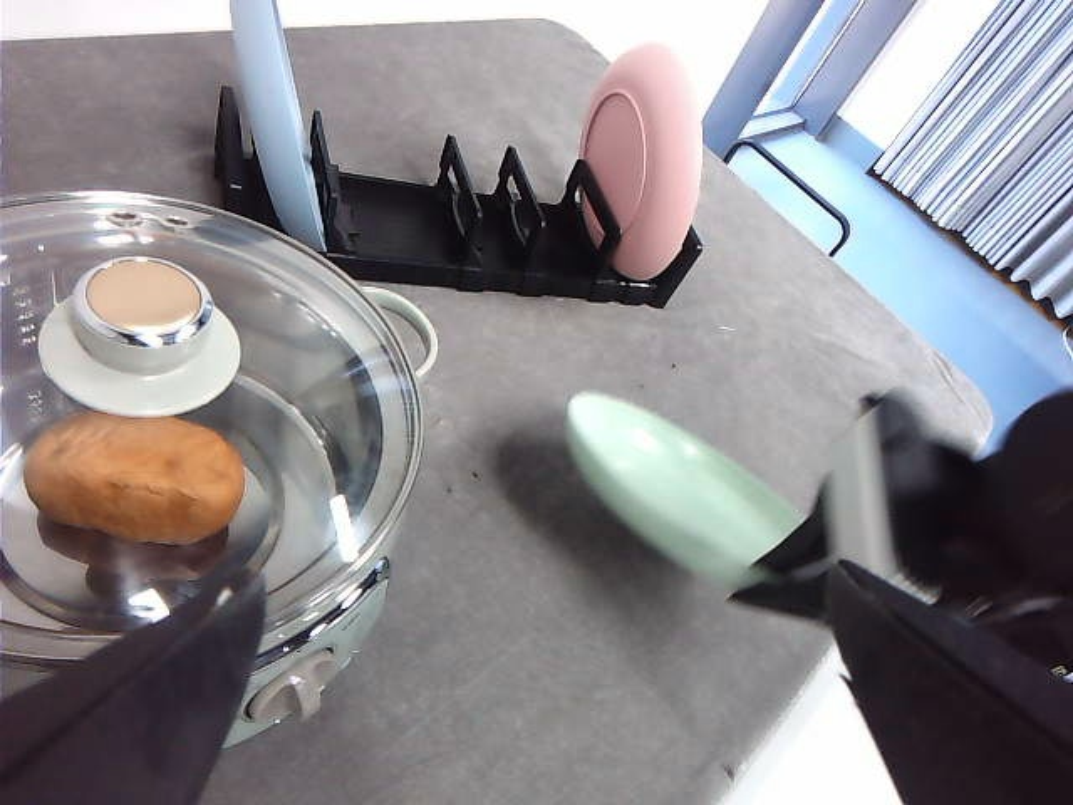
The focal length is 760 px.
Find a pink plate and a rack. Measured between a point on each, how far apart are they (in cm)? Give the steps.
Pink plate: at (646, 160), depth ≈ 62.2 cm
Rack: at (455, 227), depth ≈ 68.5 cm
Offset across the image ≈ 16.9 cm
Depth offset = 68.5 − 62.2 = 6.3 cm
Distance = √(offset across the image² + depth offset²) = √(16.9² + 6.3²) = 18.0 cm
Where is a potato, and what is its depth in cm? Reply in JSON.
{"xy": [136, 478], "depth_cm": 34.4}
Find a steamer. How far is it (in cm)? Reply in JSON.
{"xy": [321, 505], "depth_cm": 44.4}
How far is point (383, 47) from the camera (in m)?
0.88
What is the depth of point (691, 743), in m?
0.48
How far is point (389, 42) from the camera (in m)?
0.90
